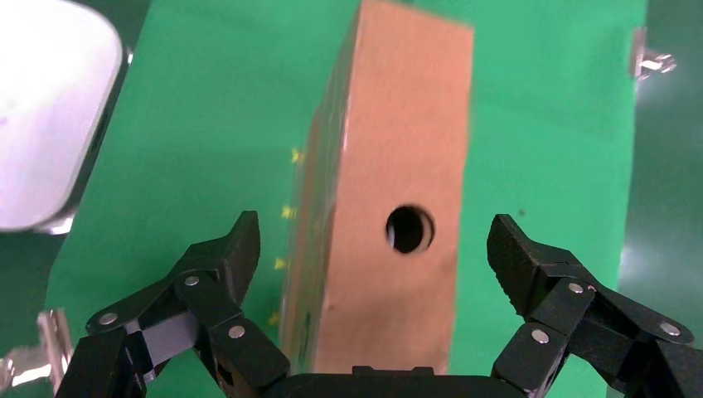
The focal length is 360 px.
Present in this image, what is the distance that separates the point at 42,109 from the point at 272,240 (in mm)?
253

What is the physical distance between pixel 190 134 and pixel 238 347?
0.335 m

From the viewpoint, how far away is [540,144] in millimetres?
443

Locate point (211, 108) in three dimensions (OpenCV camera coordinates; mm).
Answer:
(-147, -98, 373)

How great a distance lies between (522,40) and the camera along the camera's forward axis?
46.3cm

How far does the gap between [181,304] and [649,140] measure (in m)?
0.591

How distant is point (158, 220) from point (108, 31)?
20.4 cm

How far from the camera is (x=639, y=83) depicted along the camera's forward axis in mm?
482

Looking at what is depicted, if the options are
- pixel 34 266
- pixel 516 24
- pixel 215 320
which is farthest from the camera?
pixel 516 24

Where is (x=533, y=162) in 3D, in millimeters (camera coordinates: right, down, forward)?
(219, -49, 438)

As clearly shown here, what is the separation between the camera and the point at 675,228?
1.538 ft

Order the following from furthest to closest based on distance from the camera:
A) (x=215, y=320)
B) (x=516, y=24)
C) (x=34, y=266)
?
(x=516, y=24) → (x=34, y=266) → (x=215, y=320)

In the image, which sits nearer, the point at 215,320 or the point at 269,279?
the point at 215,320

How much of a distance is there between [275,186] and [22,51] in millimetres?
275

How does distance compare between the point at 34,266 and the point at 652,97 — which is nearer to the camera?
the point at 34,266

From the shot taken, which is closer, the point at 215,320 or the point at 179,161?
the point at 215,320

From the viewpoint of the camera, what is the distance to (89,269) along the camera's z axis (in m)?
0.337

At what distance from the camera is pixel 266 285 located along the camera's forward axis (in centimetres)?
36.1

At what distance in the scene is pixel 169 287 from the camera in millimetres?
101

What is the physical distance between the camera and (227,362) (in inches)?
3.03

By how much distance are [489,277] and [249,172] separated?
29.0 cm

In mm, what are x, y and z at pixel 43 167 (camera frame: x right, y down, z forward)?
(-294, -33, 339)

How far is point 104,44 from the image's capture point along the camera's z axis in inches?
14.37
